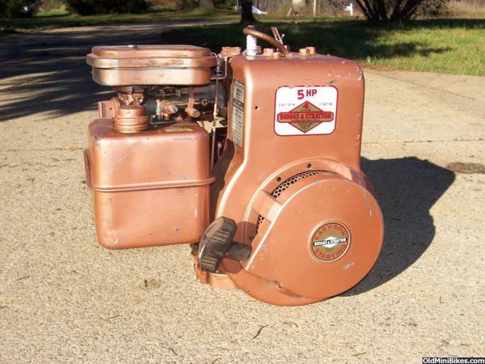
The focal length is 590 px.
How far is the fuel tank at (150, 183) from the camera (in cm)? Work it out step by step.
Edges: (109, 119), (109, 248)
Physical size ~ 15.5 cm
Size in pixels = 248 - 119 = 129 px
Distance = focal length * physical size / size in pixels = 590 * 15.5 / 129 = 70.9 cm
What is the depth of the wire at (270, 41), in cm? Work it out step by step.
Edges: (243, 28), (289, 52)
Physical size ~ 6.1 cm
Size in pixels = sqrt((289 - 243)**2 + (52 - 28)**2) = 52 px
Distance = focal length * physical size / size in pixels = 590 * 6.1 / 52 = 69.2 cm
